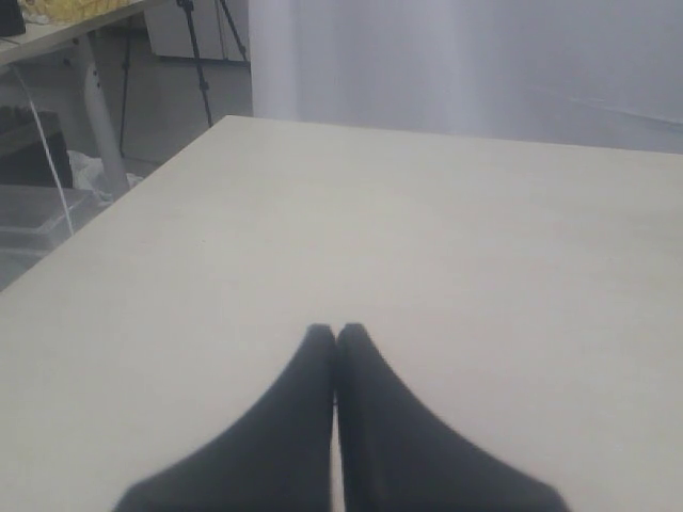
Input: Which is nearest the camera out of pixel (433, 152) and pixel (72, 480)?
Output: pixel (72, 480)
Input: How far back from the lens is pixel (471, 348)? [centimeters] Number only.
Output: 35.7
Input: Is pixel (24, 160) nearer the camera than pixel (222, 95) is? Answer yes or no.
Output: yes
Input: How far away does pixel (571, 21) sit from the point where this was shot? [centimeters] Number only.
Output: 82.0
